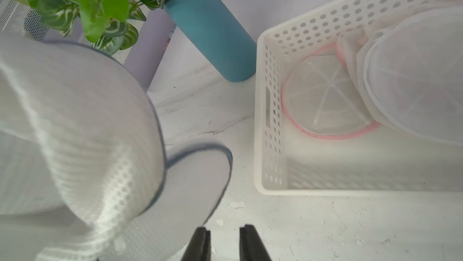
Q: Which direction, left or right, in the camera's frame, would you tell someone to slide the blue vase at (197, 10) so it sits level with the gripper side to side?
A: Right.
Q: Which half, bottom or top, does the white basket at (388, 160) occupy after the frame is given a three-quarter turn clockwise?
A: Top.
